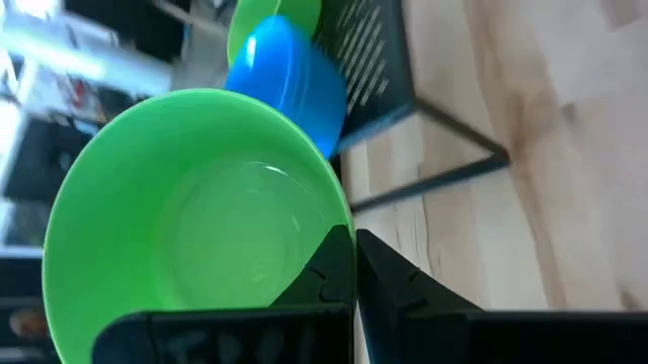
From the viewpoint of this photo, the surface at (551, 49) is 282 millimeters away.
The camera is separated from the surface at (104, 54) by 4518 millimeters.
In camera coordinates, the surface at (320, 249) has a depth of 88 millimeters.
